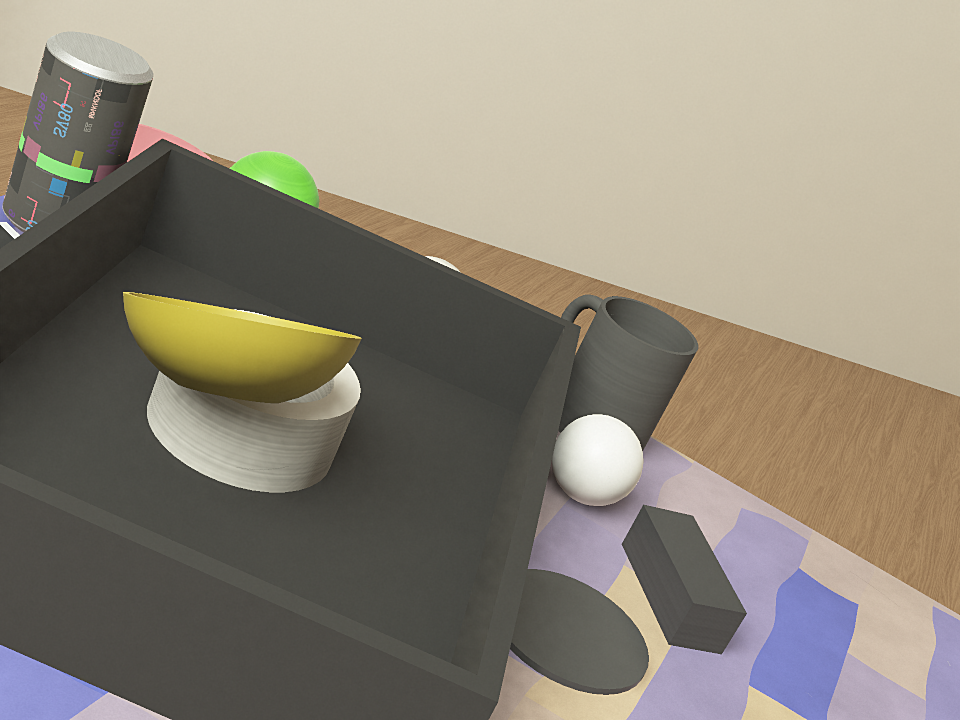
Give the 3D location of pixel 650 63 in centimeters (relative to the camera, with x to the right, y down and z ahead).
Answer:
(44.1, -76.7, 355.3)

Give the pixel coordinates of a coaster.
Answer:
[577, 636]

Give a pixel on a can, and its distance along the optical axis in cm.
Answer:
[75, 123], 83.4 cm

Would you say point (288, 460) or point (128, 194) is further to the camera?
point (128, 194)

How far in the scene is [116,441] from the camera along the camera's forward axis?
0.715m

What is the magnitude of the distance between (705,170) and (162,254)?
2.963 m

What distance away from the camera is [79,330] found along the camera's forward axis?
31.25 inches

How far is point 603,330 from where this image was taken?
2.962 feet

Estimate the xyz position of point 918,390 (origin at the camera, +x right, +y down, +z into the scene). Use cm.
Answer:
(131.7, 9.2, 412.7)

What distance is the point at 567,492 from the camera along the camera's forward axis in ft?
2.778

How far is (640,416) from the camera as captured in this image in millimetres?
913

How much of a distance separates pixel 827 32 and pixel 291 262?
2972 millimetres

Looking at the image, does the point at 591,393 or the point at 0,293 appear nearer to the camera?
the point at 0,293

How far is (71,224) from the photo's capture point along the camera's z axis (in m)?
0.749

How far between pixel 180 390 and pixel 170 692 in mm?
196

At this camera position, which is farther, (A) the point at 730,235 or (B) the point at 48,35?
(A) the point at 730,235

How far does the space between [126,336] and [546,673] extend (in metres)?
0.318

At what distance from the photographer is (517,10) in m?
3.435

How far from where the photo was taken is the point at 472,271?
11.596 feet
